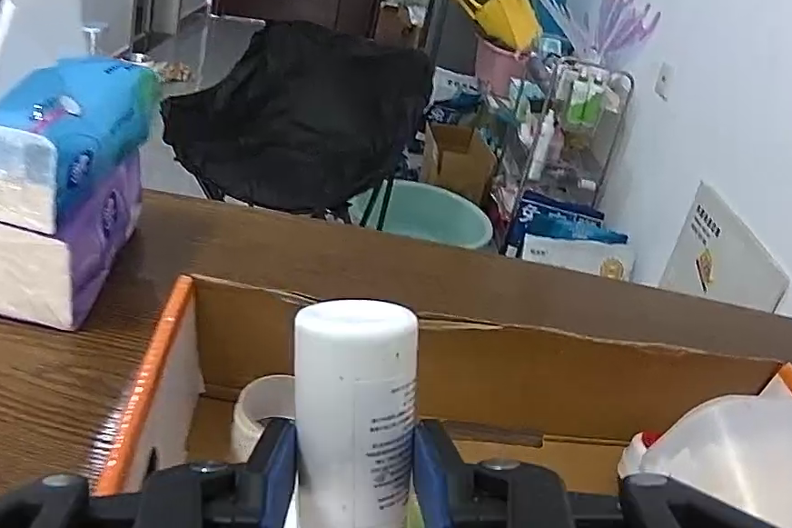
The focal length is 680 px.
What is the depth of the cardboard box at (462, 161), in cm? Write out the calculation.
True size ≈ 24.2 cm
Endpoints: (424, 149), (493, 172)
Size in pixels = √((493 - 424)² + (172 - 149)²) = 73 px
Depth = focal length · true size / size in pixels = 680 · 24.2 / 73 = 225.4 cm
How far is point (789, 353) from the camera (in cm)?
48.6
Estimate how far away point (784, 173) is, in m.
1.08
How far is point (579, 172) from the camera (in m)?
1.95
